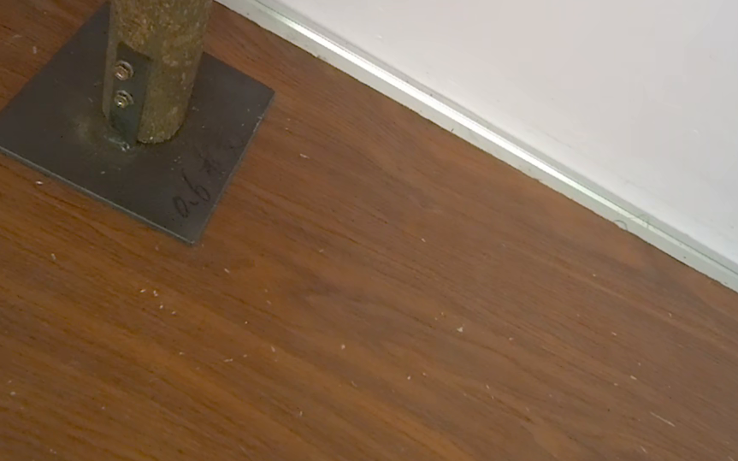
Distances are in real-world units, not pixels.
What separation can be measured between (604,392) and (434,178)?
19.4cm

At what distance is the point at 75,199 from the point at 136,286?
65mm

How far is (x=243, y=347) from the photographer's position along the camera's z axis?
0.351 m

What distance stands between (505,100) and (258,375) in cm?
31.9

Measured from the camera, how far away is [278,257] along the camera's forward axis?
0.386m

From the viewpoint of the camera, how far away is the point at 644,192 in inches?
21.96

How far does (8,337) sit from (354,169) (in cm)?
24.7

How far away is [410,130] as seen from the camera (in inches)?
19.31

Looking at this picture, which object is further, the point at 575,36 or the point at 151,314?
the point at 575,36

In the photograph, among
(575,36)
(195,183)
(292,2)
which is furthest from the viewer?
(292,2)

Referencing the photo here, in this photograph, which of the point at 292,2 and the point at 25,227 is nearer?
the point at 25,227

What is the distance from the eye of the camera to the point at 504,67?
0.494m

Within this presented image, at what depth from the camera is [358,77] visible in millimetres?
502

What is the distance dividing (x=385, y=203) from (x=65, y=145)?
225mm

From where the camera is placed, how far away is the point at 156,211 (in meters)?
0.363

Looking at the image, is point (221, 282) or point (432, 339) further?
point (432, 339)

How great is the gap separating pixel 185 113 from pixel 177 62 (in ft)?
0.205

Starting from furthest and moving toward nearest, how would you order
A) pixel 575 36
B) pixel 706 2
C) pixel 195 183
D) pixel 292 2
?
1. pixel 292 2
2. pixel 575 36
3. pixel 706 2
4. pixel 195 183

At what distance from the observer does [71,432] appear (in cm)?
29.8

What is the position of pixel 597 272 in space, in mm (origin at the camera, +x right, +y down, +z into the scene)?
(193, 31, 500)

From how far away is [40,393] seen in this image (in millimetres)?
300

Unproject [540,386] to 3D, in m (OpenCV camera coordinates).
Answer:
(0.121, 0.100, 0.424)

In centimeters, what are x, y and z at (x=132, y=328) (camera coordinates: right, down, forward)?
(-13.4, 5.1, 33.1)
